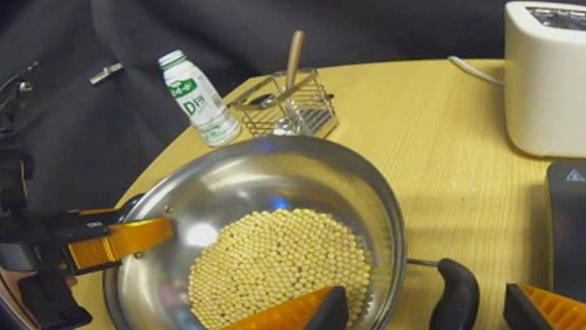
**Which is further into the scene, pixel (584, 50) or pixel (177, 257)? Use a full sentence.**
Depth comparison of pixel (584, 50) and pixel (177, 257): the farther is pixel (177, 257).

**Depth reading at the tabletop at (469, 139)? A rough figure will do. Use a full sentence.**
The image puts the tabletop at (469, 139) at a depth of 27 centimetres.

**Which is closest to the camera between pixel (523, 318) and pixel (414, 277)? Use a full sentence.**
For pixel (523, 318) versus pixel (414, 277), closer to the camera is pixel (523, 318).

